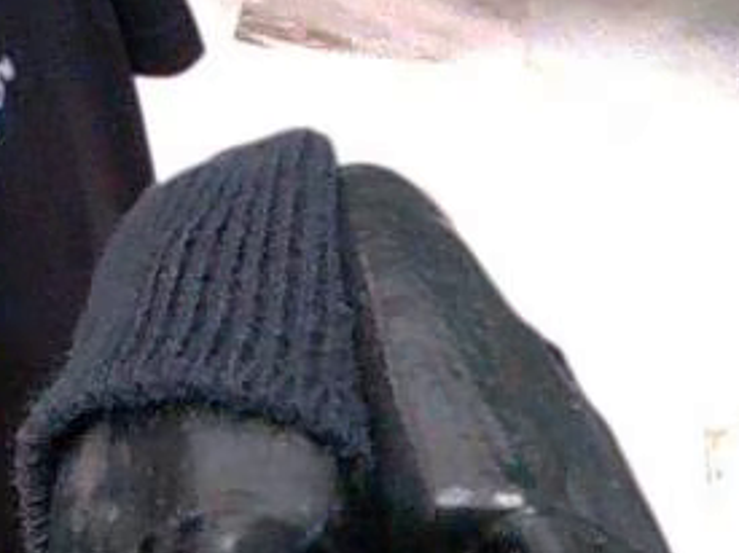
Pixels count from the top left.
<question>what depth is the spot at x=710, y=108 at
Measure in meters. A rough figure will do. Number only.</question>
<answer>1.18</answer>
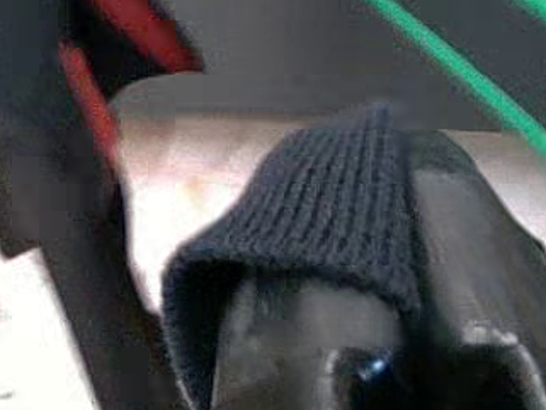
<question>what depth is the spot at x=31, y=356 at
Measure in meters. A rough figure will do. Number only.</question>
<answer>1.03</answer>
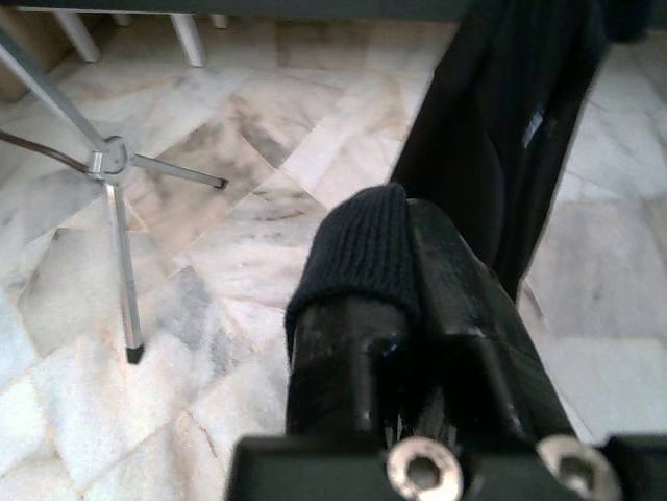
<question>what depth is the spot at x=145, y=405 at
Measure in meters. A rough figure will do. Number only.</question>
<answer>0.78</answer>
